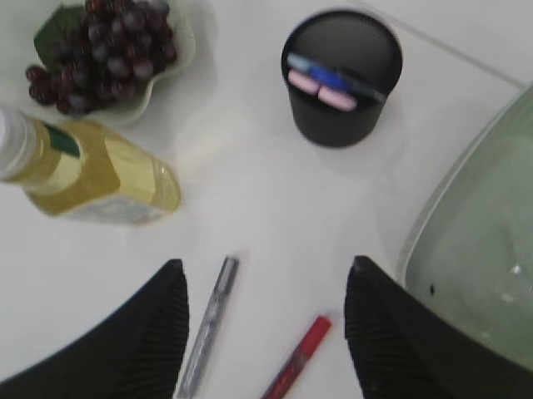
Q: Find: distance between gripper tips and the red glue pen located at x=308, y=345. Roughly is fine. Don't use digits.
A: twenty-four centimetres
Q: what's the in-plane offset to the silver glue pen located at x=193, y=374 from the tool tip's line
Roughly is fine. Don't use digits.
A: six centimetres to the left and twenty-one centimetres down
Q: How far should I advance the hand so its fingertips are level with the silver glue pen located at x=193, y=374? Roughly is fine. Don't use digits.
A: fifteen centimetres
